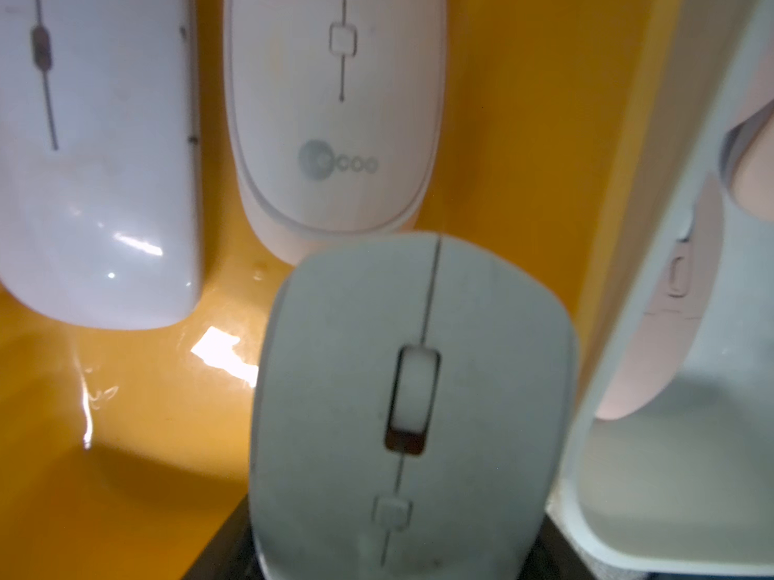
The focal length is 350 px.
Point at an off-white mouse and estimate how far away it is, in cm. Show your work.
Position in the image: (335, 41)
Opposite edges: (228, 117), (440, 117)
Apparent span = 440 − 228 = 212 px
Real span ≈ 5.9 cm
Depth = focal length × real span ÷ apparent span = 350 × 5.9 ÷ 212 = 9.7 cm
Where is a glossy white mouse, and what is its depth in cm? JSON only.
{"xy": [61, 72], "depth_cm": 8.4}
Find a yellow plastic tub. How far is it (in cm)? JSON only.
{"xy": [71, 438], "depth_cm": 13.6}
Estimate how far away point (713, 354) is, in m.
0.17
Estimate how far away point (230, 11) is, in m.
0.09
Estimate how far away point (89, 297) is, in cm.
10.5
